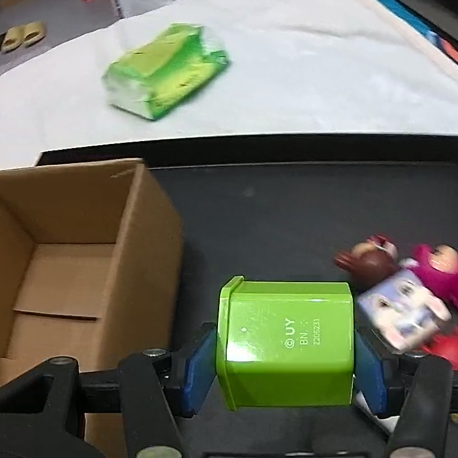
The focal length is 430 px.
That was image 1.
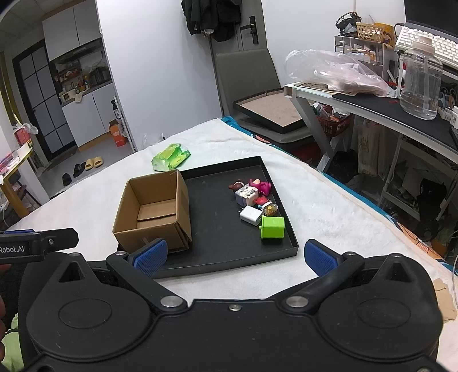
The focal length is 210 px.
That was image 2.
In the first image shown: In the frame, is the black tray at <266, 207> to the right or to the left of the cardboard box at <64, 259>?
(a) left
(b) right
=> b
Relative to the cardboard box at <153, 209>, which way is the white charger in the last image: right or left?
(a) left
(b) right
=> b
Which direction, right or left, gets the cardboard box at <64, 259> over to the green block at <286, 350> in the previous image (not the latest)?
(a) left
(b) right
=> b
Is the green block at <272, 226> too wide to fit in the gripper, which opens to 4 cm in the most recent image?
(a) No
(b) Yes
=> b
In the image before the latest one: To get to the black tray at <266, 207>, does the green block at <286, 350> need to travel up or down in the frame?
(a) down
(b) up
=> b
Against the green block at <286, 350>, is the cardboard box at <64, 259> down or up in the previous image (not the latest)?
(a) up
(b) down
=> a
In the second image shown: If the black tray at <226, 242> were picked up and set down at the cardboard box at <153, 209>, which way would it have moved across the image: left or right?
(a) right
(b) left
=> b
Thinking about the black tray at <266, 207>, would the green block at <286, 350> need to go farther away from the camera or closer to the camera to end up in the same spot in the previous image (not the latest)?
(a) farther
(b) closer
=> a
